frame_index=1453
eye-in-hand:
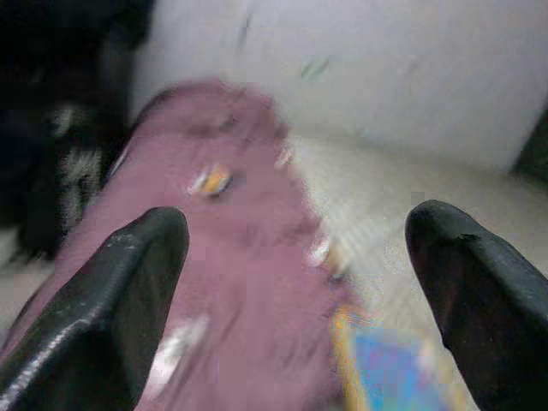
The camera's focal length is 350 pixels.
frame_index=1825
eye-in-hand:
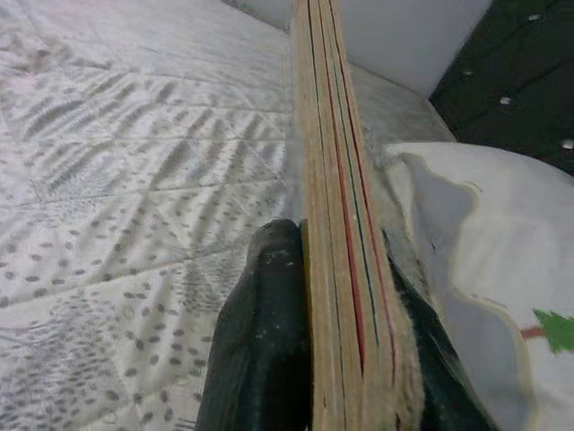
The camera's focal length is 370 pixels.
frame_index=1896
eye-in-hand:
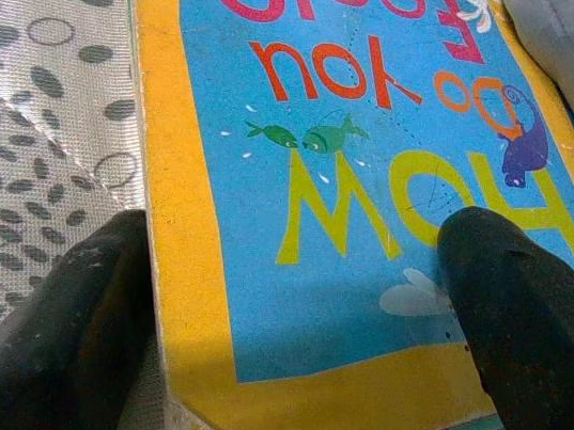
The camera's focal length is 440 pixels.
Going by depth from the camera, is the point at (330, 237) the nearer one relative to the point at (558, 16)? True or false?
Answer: true
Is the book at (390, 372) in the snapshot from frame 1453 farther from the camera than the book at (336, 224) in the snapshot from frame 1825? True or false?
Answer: true
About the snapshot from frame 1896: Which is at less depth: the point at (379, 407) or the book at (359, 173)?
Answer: the point at (379, 407)
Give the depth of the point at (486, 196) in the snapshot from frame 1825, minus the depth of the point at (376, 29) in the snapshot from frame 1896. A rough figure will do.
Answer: 316mm
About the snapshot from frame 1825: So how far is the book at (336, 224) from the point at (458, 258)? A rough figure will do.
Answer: 392mm
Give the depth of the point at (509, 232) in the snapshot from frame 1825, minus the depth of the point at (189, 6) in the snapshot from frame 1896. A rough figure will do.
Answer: 286mm
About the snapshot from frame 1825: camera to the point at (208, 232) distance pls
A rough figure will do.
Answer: 387mm
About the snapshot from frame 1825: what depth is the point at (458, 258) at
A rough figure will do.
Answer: 415mm
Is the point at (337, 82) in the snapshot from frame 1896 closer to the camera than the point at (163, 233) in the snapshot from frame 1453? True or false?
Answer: false
